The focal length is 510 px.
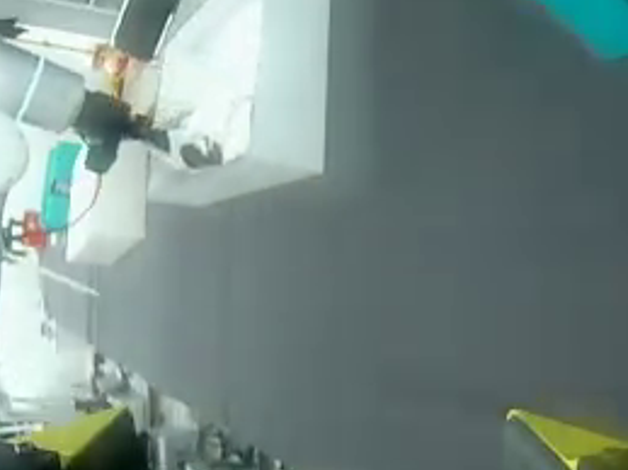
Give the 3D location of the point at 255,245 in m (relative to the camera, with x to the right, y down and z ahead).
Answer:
(-0.082, 0.015, 0.717)

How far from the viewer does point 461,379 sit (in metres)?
0.405

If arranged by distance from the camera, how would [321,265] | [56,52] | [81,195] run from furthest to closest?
[56,52], [81,195], [321,265]

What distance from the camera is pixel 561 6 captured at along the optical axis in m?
0.257

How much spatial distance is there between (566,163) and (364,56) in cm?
28.4

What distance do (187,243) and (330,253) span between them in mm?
443

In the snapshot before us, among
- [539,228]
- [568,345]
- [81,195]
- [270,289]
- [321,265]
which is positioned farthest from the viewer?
[81,195]

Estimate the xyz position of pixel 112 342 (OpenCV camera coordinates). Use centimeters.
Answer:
(-59.6, 31.8, 141.2)

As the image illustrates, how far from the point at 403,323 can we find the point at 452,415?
0.329ft

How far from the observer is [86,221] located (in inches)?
47.23

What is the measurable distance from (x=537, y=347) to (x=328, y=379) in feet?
0.878

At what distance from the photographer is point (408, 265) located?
0.471 m

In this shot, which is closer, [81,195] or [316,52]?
[316,52]

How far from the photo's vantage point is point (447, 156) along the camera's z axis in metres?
0.442

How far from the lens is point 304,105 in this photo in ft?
1.914

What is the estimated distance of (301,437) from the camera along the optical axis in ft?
1.930

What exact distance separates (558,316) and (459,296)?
0.317 ft

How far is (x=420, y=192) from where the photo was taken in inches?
18.33

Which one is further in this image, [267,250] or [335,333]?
[267,250]

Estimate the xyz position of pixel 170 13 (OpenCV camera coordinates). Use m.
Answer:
(-0.509, -0.782, 1.644)

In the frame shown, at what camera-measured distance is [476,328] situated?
0.400 m

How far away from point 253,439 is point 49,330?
3.817m

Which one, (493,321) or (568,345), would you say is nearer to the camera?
(568,345)
